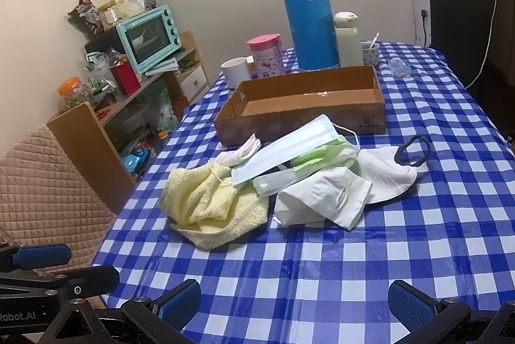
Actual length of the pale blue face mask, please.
0.177 m
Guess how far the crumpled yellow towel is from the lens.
0.415 m
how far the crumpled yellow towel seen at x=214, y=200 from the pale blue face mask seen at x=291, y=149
0.137 m
